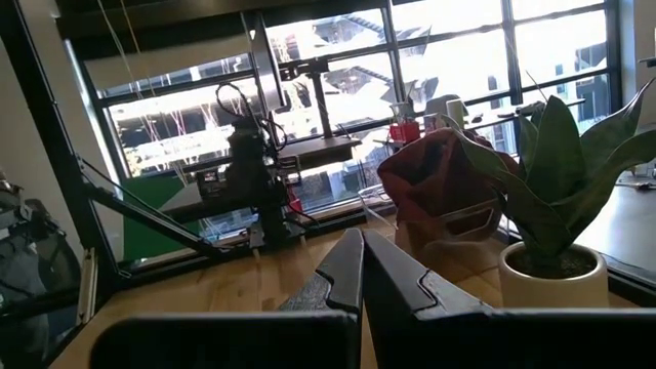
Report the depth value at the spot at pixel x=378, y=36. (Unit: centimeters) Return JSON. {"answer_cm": 338.8}
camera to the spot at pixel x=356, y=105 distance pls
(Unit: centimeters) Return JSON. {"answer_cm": 346.0}
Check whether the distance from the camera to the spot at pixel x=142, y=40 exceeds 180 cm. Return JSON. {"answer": true}
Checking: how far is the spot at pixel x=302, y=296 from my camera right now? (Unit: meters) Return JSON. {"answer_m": 0.063}
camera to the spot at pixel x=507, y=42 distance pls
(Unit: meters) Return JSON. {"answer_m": 3.572}
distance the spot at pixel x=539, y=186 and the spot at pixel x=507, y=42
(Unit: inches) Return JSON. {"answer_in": 156.9}
